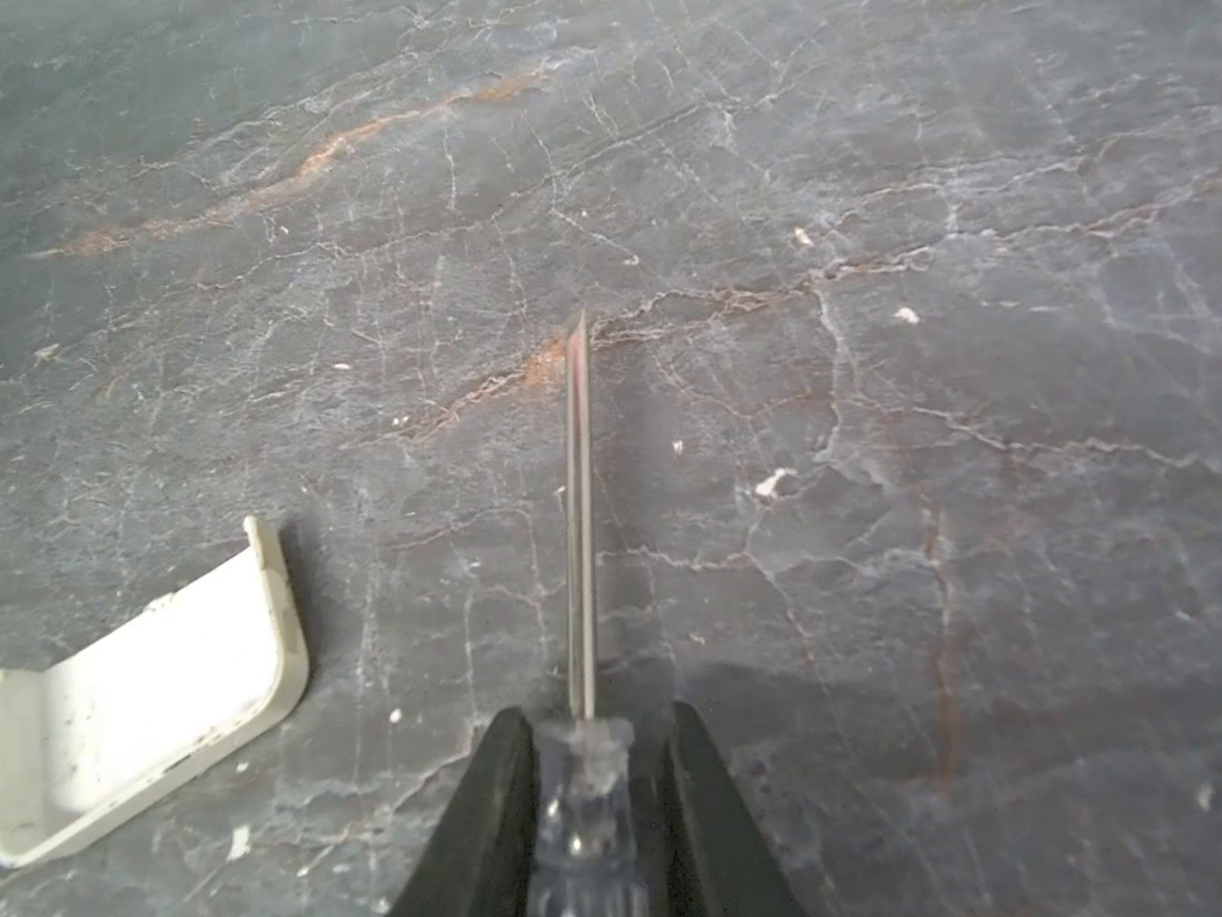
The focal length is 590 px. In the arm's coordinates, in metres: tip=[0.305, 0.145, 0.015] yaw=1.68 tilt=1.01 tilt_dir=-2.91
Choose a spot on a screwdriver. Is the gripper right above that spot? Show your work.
Screwdriver: at (587, 906)
Going straight down, the gripper lands at: (602, 752)
Offset right in the image ≈ 0.004 m
Offset up in the image ≈ -0.015 m
Image right, in the arm's axes = (cos(yaw), sin(yaw)) = (cos(1.68), sin(1.68)) = (-0.109, 0.994)
Image up, in the arm's axes = (-sin(yaw), cos(yaw)) = (-0.994, -0.109)
Move = offset right · image right + offset up · image up = 0.004 · (-0.109, 0.994) + (-0.015) · (-0.994, -0.109) = (0.014, 0.006) m
New position = tip + move = (0.305, 0.145) + (0.014, 0.006) = (0.319, 0.151) m
Distance to move = √(0.014² + 0.006²) = 0.015 m
Lined up (within 0.02 m)? 0.015 < 0.02, so yes
